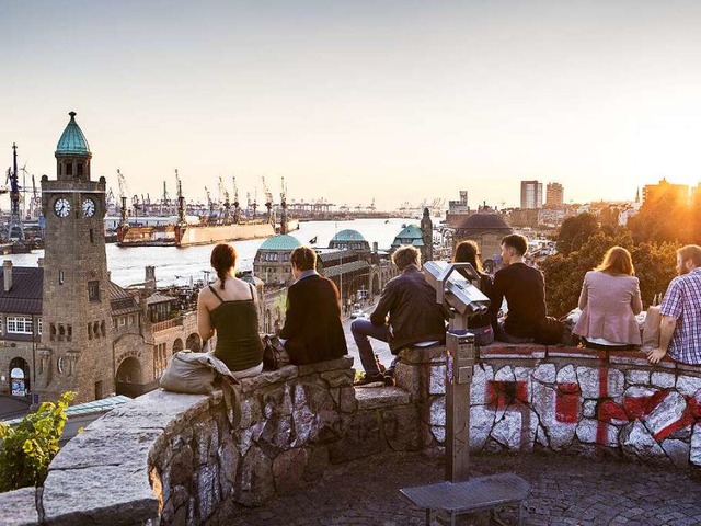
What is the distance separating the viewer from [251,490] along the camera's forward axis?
17.0ft

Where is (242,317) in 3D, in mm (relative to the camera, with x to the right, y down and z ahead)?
(-758, 381, 5281)

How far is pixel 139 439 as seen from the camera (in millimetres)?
3777

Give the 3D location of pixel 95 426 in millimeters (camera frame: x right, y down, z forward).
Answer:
(-1336, 859, 3947)

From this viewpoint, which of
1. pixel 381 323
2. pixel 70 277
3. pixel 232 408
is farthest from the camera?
pixel 70 277

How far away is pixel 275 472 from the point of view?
5398 millimetres

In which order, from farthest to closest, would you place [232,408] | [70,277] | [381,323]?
1. [70,277]
2. [381,323]
3. [232,408]

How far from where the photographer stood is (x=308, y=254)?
605cm

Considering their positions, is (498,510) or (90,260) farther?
(90,260)

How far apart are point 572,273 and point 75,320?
3346cm

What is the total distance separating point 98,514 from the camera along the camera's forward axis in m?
2.93

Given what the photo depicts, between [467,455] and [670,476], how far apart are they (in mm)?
2019

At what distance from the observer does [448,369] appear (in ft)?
16.9

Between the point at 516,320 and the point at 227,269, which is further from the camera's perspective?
the point at 516,320

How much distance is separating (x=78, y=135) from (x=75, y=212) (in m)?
5.48

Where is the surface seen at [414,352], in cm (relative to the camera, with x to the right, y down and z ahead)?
(53, 74, 627)

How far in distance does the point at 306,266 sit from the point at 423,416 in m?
1.62

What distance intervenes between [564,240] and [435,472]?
61160mm

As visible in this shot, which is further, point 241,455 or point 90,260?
point 90,260

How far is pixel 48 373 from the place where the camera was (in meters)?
51.1

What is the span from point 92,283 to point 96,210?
5057 mm

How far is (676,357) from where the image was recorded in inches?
242

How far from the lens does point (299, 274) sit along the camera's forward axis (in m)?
6.05
